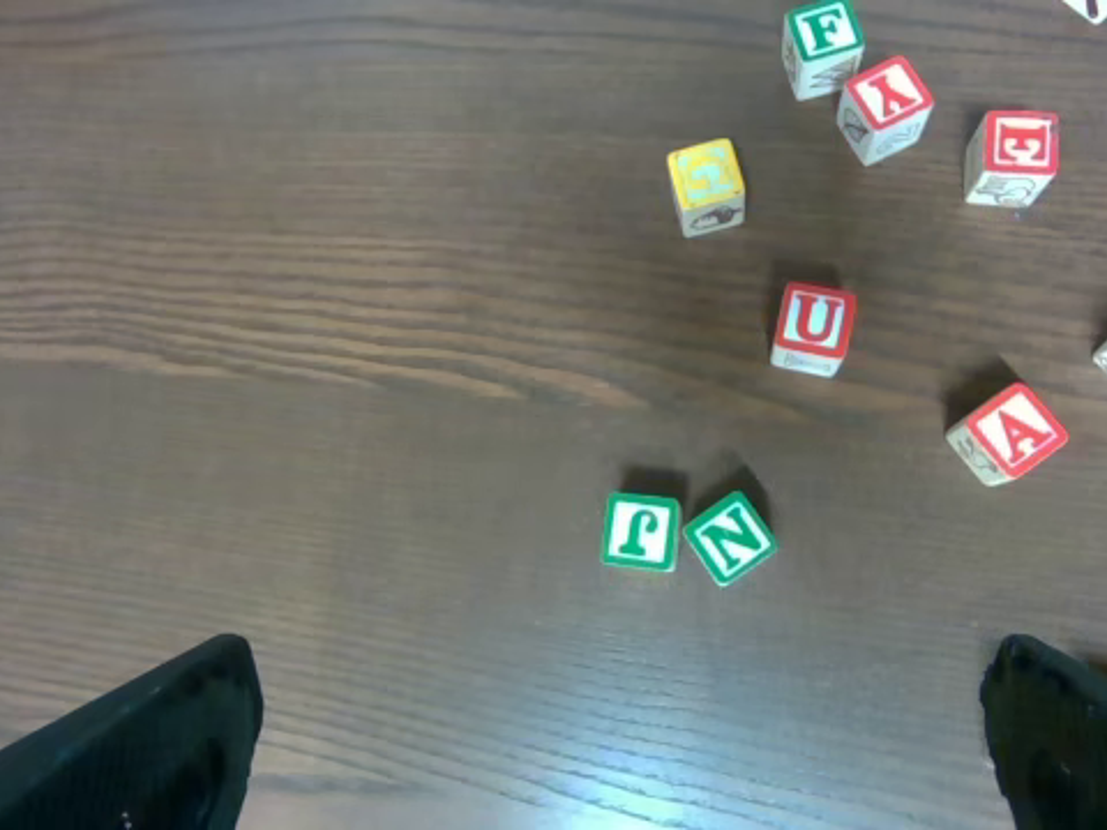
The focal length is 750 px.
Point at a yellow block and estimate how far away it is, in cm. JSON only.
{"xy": [704, 164], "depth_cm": 34.4}
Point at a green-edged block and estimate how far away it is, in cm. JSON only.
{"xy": [729, 538], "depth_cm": 30.8}
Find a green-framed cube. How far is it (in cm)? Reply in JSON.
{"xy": [842, 38], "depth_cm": 34.7}
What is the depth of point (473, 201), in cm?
39.2
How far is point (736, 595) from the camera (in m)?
0.333
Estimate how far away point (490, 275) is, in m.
0.382
